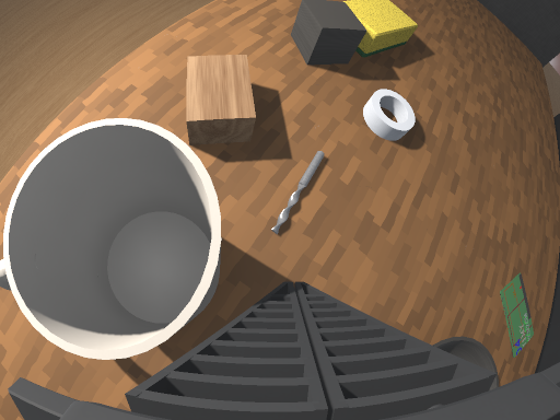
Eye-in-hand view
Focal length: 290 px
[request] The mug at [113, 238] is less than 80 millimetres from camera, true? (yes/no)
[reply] no
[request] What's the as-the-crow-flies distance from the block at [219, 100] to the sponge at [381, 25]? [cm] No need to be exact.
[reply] 21
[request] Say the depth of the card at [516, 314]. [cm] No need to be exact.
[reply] 23
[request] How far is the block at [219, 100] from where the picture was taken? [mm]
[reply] 190
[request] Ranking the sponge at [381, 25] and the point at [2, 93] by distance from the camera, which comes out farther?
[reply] point at [2, 93]
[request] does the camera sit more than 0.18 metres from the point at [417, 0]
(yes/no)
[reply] yes
